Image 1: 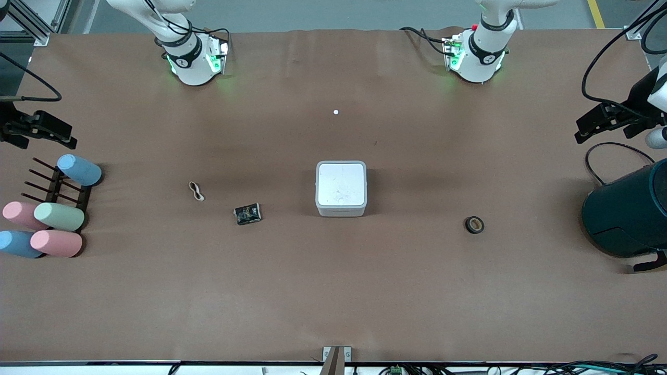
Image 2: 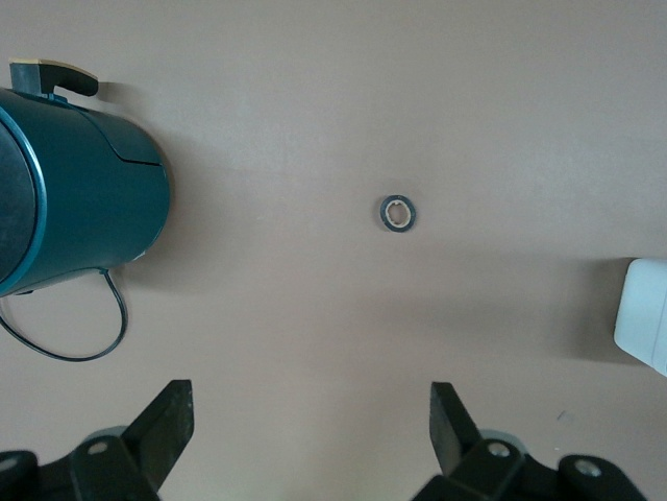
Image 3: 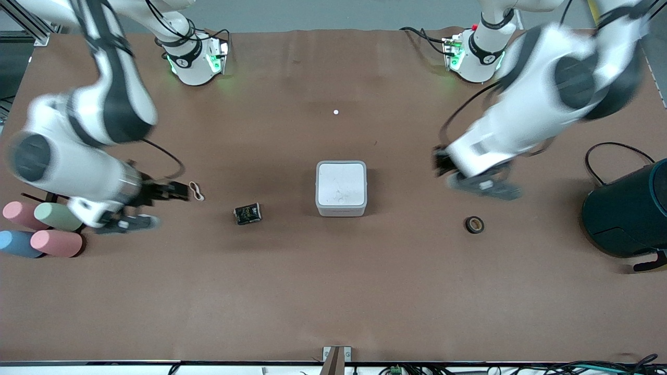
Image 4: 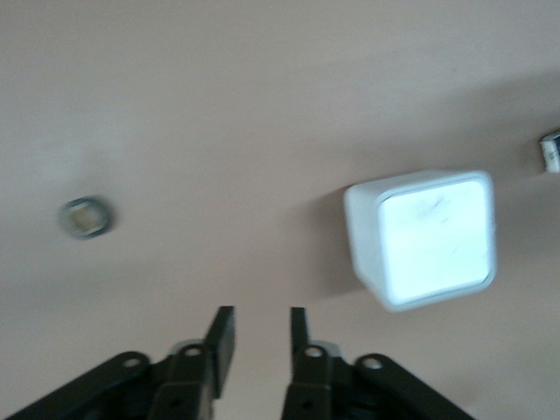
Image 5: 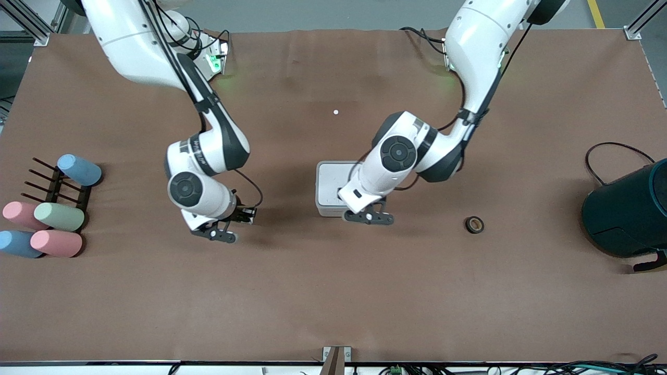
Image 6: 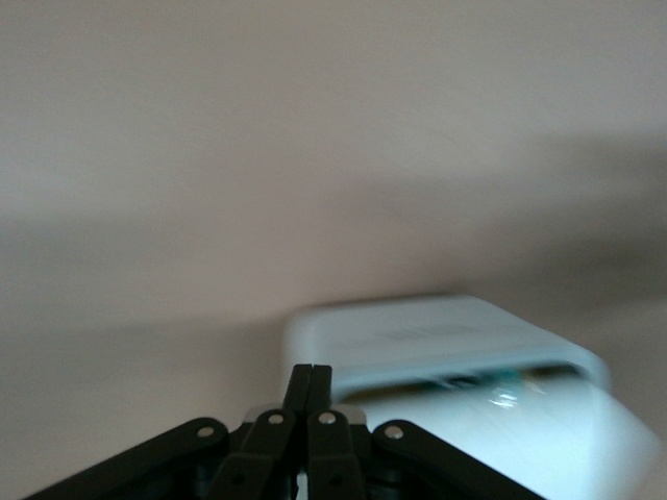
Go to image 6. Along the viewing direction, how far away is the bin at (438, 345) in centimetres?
20
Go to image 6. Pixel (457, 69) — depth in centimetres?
27
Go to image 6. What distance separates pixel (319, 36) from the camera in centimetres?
26
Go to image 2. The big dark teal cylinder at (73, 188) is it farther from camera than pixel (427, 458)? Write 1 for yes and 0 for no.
0
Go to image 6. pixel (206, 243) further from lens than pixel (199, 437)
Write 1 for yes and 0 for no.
1
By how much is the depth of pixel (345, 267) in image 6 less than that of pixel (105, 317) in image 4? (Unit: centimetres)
19
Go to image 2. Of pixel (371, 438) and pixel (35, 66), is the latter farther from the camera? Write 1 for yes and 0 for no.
0
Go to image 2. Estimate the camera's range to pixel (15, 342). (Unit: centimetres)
66
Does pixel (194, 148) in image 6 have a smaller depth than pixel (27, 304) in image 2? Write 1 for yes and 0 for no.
1
